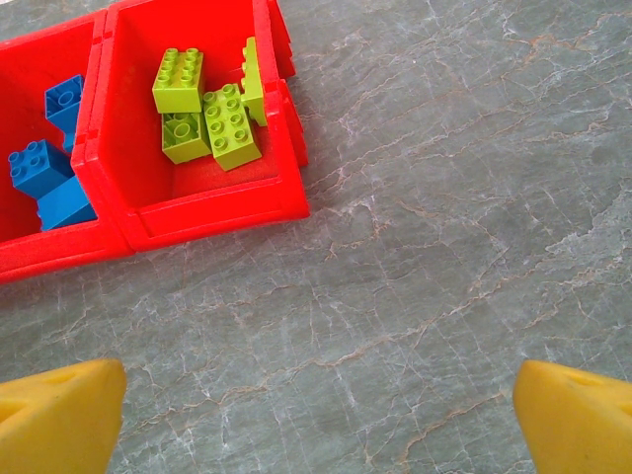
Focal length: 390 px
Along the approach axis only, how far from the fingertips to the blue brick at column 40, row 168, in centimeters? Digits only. 21.1
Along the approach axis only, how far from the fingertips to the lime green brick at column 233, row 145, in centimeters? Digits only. 21.1
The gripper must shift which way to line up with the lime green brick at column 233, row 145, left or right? left
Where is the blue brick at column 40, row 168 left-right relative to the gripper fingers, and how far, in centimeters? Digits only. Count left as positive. +21.0
